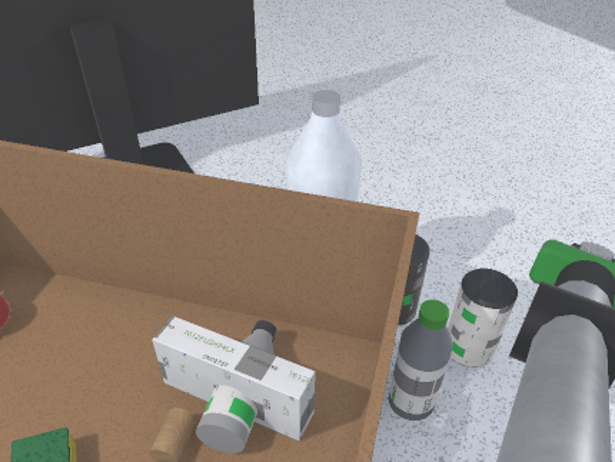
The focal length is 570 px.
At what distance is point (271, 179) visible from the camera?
1.034 metres

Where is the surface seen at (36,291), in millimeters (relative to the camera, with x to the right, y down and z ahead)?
(-388, 87, 811)

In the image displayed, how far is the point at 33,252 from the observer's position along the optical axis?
32.20 inches

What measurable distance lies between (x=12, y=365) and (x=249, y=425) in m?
0.329

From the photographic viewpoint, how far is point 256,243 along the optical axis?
690 millimetres

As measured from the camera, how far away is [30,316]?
0.774m

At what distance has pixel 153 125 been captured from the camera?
97.8cm

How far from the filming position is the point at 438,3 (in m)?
1.727

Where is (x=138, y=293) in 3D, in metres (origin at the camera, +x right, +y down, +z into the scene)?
(-0.243, 0.091, 0.809)

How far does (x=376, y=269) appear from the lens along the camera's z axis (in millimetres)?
666

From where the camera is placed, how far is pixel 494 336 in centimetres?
68.0

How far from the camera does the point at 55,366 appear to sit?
0.711 metres

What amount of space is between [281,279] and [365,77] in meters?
0.773

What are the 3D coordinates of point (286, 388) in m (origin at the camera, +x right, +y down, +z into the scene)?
(-0.022, 0.167, 0.589)
